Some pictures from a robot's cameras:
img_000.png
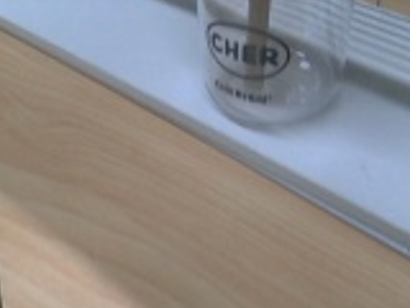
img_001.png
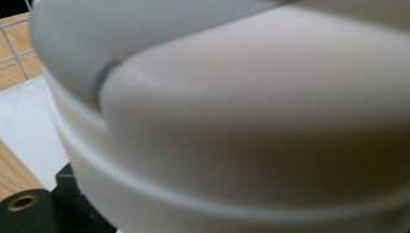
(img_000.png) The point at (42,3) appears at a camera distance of 37.7 cm.
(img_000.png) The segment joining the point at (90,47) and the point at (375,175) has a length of 18.5 cm.
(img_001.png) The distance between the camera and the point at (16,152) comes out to 17.3 cm.
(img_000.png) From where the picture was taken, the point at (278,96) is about 25.4 cm away.
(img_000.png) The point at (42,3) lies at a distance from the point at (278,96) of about 20.2 cm.
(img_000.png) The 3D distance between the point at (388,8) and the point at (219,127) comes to 14.8 cm.
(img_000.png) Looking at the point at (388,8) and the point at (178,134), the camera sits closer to the point at (178,134).
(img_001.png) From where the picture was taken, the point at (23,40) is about 33.1 cm away.
